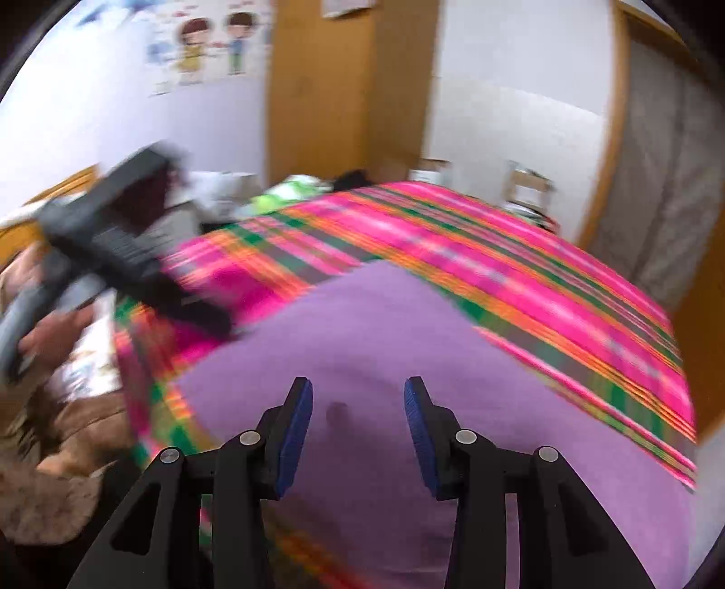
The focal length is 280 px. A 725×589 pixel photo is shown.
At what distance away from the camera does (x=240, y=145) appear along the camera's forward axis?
1.374 meters

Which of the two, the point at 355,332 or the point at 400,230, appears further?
the point at 400,230

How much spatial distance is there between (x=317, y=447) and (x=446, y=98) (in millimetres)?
1672

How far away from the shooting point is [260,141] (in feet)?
4.778

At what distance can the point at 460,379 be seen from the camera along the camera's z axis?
18.6 centimetres

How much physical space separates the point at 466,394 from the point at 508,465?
0.374 ft

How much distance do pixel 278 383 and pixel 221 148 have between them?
1.693 m

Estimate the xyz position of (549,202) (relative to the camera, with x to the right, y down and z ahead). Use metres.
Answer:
(0.918, -0.531, 1.065)

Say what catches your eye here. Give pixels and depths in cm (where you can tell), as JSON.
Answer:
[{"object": "wardrobe", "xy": [325, 85], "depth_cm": 97.6}, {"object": "purple garment", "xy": [407, 345], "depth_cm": 20.8}, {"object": "bed", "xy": [521, 271], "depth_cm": 36.0}, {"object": "cartoon poster", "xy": [208, 41]}]

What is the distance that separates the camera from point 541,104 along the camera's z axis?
2.747 ft

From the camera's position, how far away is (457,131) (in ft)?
3.998

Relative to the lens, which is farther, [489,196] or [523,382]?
[489,196]

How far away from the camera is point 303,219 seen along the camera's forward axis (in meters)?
0.426

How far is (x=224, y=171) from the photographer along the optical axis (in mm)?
1392

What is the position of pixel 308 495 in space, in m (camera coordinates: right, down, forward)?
(-0.029, 0.100, 0.127)

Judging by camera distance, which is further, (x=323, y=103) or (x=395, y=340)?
(x=323, y=103)

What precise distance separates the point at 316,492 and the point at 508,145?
5.010 ft

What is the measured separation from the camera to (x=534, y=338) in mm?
250
